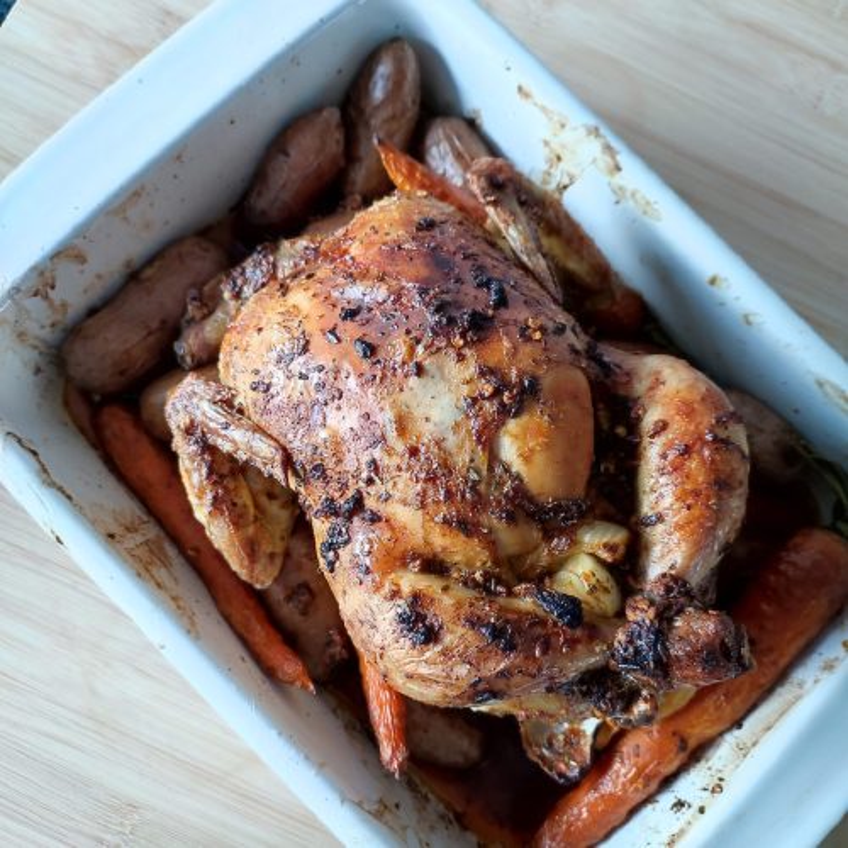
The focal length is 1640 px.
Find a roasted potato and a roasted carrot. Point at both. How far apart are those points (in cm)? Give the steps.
Roasted potato: pixel (139, 319), depth ~ 72.1 cm
Roasted carrot: pixel (192, 540), depth ~ 72.0 cm
Gap across the image ~ 10.0 cm
Depth gap = 72.1 - 72.0 = 0.1 cm
Distance = sqrt(gap across the image**2 + depth gap**2) = sqrt(10.0**2 + 0.1**2) = 10.0 cm
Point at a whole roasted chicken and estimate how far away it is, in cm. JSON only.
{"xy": [472, 460], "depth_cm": 63.0}
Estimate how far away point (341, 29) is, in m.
0.71
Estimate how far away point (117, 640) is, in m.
0.77
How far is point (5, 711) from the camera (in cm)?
77.0
